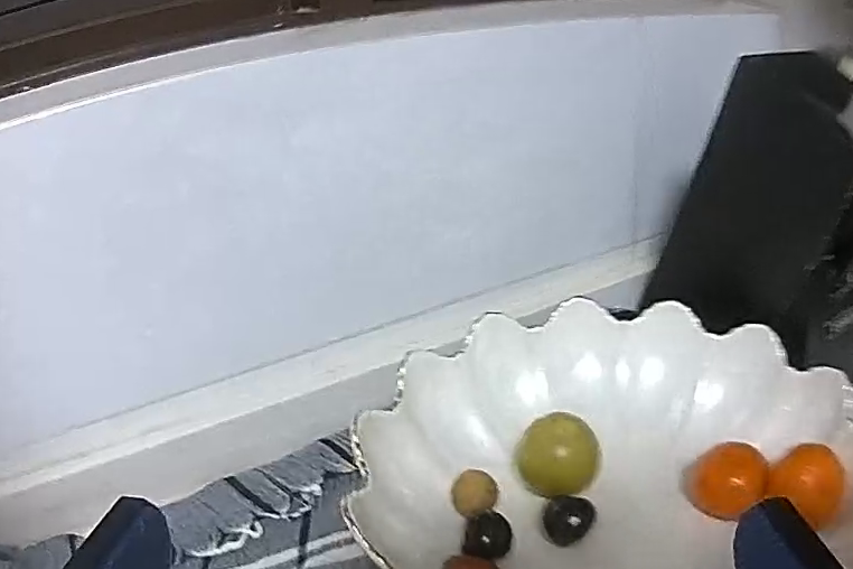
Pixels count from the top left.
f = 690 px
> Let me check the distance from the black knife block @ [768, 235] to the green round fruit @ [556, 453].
About 187 millimeters.
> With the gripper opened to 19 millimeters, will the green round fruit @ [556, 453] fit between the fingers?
No.
